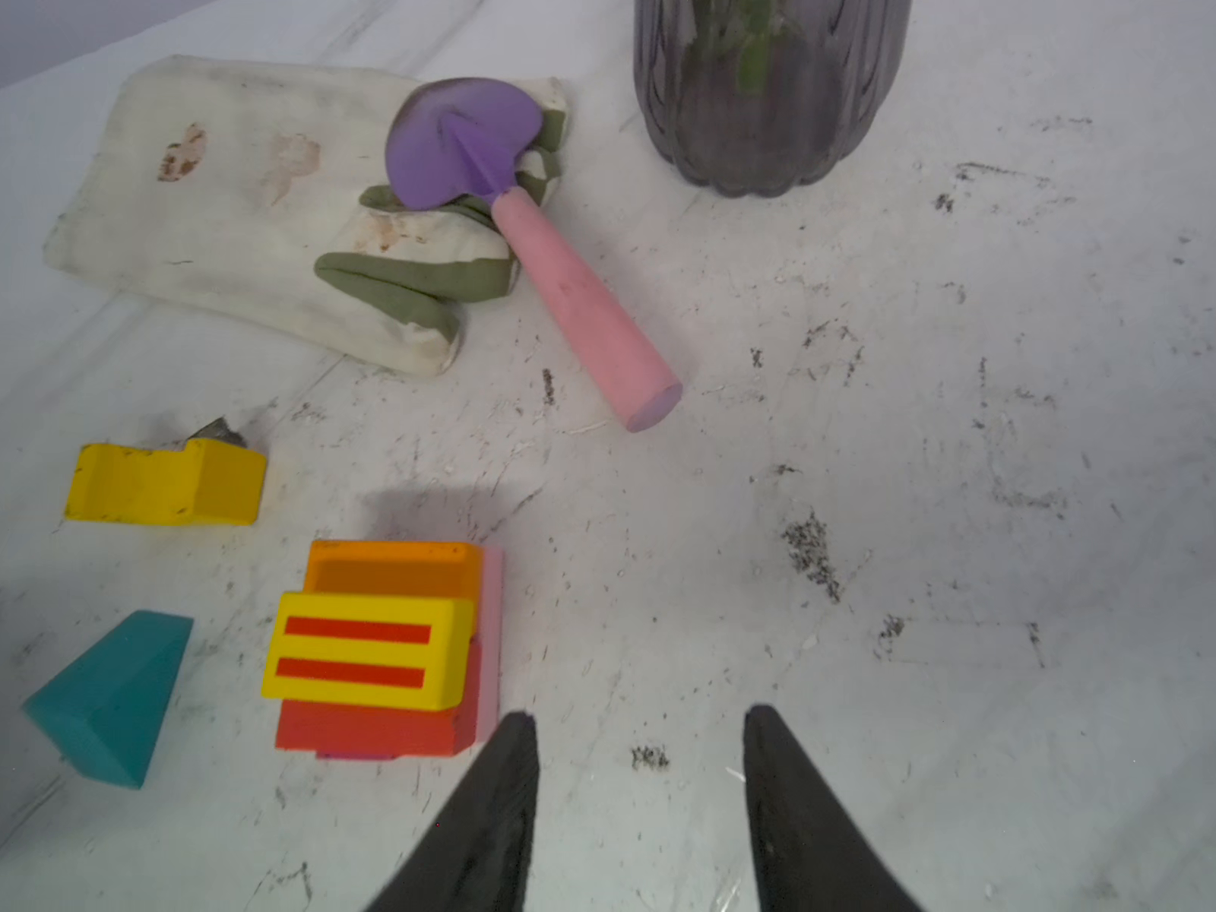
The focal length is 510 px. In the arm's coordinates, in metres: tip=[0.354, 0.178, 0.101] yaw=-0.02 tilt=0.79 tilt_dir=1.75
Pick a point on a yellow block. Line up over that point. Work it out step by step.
Yellow block: pixel (199, 486)
Spot straight below the gripper: (680, 676)
Gap right in the picture: about -0.175 m
Gap up in the picture: about 0.063 m
Picture right, in the arm's axes = (cos(yaw), sin(yaw)) = (cos(-0.02), sin(-0.02)) = (1.000, -0.020)
Picture up, in the arm's axes = (-sin(yaw), cos(yaw)) = (0.020, 1.000)
Move = gap right * picture right + gap up * picture up = -0.175 * (1.000, -0.020) + 0.063 * (0.020, 1.000) = (-0.174, 0.067) m
Goal = tip + move = (0.354, 0.178) + (-0.174, 0.067) = (0.180, 0.245) m
Length of the move = sqrt((-0.174)^2 + 0.067^2) = 0.186 m
Lined up before the move (within 0.02 m)? 0.186 >= 0.02, so no
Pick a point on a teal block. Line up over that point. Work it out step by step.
Teal block: pixel (98, 710)
Spot straight below the gripper: (680, 676)
Gap right in the picture: about -0.200 m
Gap up in the picture: about -0.010 m
Picture right, in the arm's axes = (cos(yaw), sin(yaw)) = (cos(-0.02), sin(-0.02)) = (1.000, -0.020)
Picture up, in the arm's axes = (-sin(yaw), cos(yaw)) = (0.020, 1.000)
Move = gap right * picture right + gap up * picture up = -0.200 * (1.000, -0.020) + (-0.010) * (0.020, 1.000) = (-0.200, -0.006) m
Goal = tip + move = (0.354, 0.178) + (-0.200, -0.006) = (0.154, 0.172) m
Length of the move = sqrt((-0.200)^2 + (-0.006)^2) = 0.200 m
Lined up before the move (within 0.02 m)? 0.200 >= 0.02, so no
